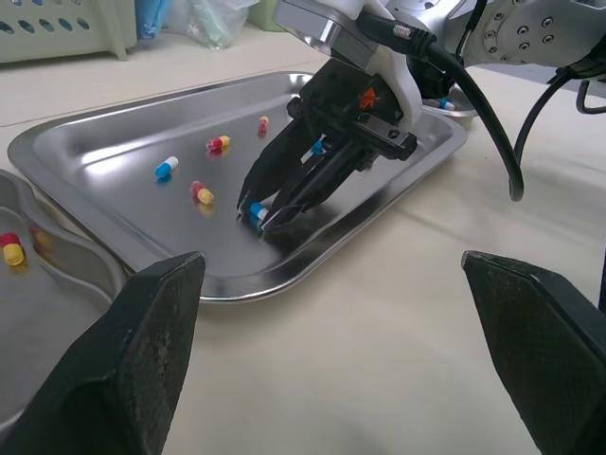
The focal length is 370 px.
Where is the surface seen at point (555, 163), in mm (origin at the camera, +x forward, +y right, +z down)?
(354, 239, -61)

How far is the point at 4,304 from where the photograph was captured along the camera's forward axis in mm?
163

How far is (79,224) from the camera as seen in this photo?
179 mm

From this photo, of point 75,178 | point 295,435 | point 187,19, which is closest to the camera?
point 295,435

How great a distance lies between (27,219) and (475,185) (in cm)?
30.1

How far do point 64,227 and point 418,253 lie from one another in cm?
18.9

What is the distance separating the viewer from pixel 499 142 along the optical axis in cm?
17.5

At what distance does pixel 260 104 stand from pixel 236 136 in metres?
0.086

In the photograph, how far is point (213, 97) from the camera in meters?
0.350

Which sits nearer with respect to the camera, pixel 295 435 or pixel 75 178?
pixel 295 435

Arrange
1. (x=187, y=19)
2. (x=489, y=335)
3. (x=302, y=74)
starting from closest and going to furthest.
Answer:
(x=489, y=335) → (x=302, y=74) → (x=187, y=19)

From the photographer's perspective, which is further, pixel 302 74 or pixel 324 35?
pixel 302 74

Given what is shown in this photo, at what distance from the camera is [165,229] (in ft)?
0.706

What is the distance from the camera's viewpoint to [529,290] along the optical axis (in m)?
0.074

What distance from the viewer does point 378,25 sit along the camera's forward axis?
0.153 m

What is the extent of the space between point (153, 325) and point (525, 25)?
0.845ft

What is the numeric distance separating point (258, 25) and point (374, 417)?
738 millimetres

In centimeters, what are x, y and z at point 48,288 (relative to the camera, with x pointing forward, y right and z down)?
(17.1, -11.9, 2.8)

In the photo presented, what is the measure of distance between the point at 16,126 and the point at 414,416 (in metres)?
0.352

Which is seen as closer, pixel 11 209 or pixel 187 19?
pixel 11 209

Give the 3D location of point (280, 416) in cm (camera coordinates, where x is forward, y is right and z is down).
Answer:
(13.7, -0.9, 7.0)

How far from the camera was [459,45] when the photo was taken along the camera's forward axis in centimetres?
23.3

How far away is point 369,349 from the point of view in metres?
0.165
